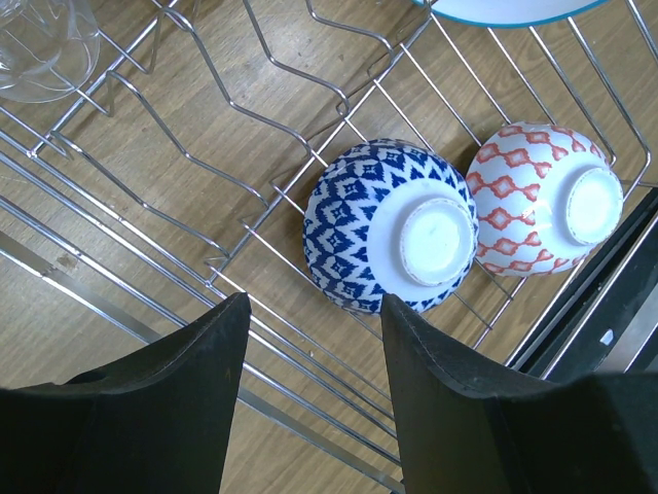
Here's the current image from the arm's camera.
| distance, fingertips to the dish rack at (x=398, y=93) | 196 millimeters. |
| camera depth of the pink-patterned bowl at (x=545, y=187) | 248 millimeters. |
| side offset from the fingertips to the pink-patterned bowl | Right 139 millimeters. |
